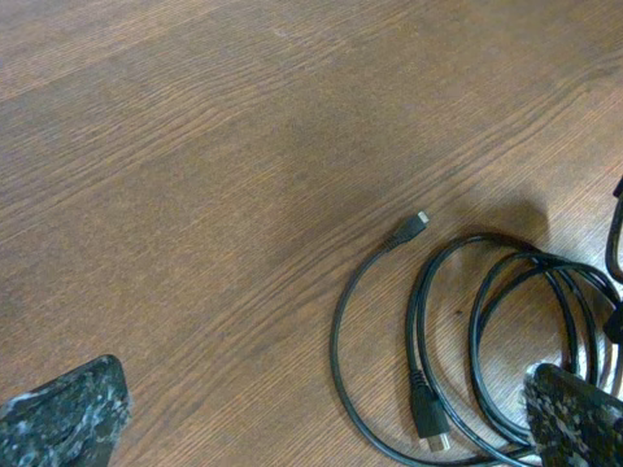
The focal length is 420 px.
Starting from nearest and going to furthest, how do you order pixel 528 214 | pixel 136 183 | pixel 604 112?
pixel 136 183 → pixel 528 214 → pixel 604 112

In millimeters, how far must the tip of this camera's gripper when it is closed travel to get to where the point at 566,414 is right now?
48

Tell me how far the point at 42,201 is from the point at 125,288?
0.09m

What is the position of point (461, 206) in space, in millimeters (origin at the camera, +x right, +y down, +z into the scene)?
(128, -23, 353)

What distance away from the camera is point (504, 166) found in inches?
14.70

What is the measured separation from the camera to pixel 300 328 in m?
0.30

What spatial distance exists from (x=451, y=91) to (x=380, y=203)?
0.15 meters

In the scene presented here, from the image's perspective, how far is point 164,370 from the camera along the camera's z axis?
0.28 metres

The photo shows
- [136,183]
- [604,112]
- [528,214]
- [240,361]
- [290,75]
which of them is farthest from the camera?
[604,112]

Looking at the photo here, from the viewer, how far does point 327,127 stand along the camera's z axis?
1.200 feet

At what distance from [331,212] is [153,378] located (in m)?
0.17

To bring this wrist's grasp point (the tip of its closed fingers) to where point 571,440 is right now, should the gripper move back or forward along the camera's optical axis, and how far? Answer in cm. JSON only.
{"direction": "back", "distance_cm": 1.7}

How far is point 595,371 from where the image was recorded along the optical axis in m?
0.31

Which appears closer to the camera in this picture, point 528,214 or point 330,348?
point 330,348

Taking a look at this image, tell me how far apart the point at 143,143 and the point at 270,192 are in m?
0.11

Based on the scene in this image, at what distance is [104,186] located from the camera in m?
0.32

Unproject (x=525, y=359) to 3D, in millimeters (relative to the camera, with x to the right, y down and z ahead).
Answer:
(163, 97, 311)

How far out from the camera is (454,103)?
39.3 cm

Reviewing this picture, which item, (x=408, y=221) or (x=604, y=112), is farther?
(x=604, y=112)

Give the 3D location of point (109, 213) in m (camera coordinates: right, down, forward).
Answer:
(-0.147, -0.015, 0.316)

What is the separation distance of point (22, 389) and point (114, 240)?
107mm

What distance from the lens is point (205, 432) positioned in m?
0.27

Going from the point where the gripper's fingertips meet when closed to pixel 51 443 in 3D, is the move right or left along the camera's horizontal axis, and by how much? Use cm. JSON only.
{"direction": "left", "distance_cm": 4.8}

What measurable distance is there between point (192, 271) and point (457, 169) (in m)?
0.24

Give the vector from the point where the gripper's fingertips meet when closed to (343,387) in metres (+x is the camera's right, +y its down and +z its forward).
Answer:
(0.018, 0.072, 0.193)

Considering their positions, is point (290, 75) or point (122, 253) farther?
point (290, 75)

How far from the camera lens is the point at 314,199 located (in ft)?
1.11
